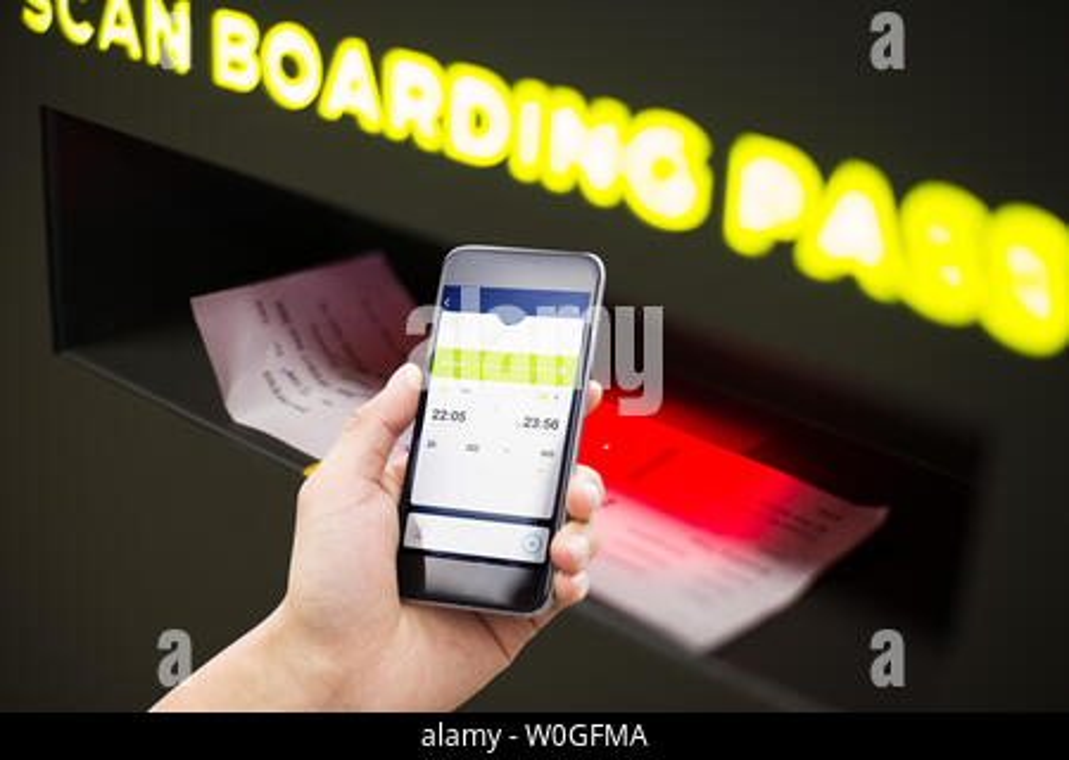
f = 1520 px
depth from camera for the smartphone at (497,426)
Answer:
56.0 cm.
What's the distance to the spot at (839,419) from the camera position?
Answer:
61.9 cm.
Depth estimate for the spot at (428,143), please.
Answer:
57.1 cm.
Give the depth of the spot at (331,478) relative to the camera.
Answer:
55.9 cm.
